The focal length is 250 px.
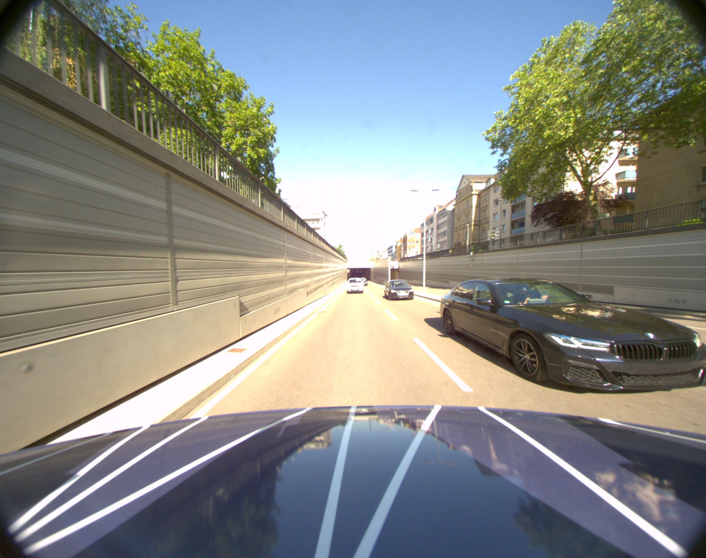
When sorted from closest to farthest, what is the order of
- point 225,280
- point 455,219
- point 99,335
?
point 99,335, point 225,280, point 455,219

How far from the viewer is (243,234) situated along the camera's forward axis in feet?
20.2

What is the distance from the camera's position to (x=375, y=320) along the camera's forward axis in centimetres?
1004

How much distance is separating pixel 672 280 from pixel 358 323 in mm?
14174

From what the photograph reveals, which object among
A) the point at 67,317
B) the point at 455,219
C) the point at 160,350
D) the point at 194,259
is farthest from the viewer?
the point at 455,219

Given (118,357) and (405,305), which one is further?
(405,305)

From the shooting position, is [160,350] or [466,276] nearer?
[160,350]

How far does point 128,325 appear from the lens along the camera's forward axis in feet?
10.1

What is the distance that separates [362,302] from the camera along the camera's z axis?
18.1 meters

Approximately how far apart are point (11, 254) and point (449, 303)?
22.6ft

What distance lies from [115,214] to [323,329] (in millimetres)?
6334

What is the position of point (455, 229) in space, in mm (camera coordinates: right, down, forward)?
(27817, -14245, 68079)

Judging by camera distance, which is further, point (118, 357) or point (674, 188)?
point (674, 188)

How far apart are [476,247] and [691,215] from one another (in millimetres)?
16337

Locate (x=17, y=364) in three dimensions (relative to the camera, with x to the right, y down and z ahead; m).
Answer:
(-2.79, 0.68, 2.06)

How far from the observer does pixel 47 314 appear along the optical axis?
2.27 metres

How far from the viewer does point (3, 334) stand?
6.49ft

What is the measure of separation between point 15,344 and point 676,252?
755 inches

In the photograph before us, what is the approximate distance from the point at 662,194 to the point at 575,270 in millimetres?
17267

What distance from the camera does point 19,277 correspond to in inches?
81.6

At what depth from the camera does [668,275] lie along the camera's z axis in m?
11.2

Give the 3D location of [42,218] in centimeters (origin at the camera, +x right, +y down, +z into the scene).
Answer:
(-280, -57, 223)

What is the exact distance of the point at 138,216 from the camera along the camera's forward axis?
3.22 m
